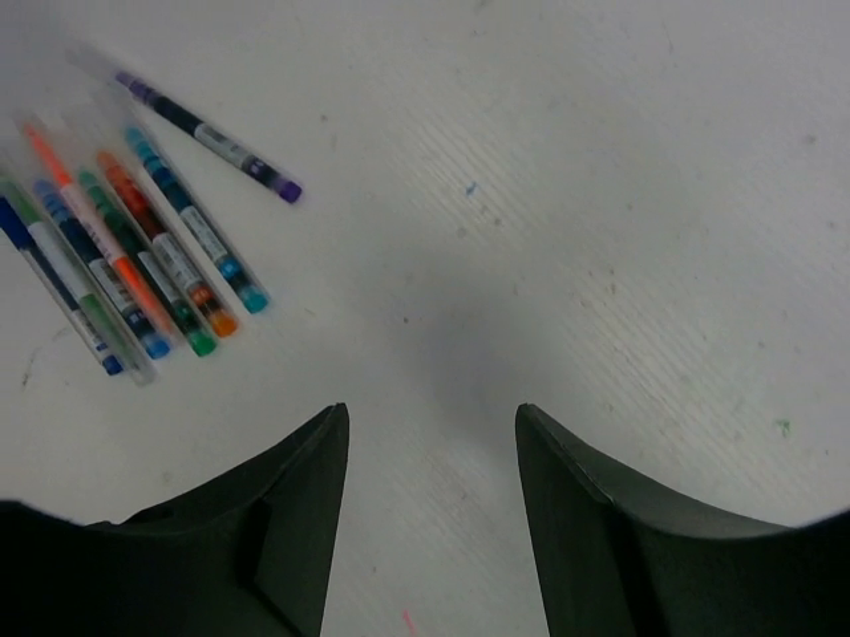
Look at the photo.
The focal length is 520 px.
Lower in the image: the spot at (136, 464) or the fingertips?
the spot at (136, 464)
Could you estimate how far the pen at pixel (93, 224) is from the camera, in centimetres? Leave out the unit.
25.8
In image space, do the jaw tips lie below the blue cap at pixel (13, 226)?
yes
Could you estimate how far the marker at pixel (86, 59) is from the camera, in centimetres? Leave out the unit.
26.6
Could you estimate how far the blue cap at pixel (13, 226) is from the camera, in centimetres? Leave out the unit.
26.8
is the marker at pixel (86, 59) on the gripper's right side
no
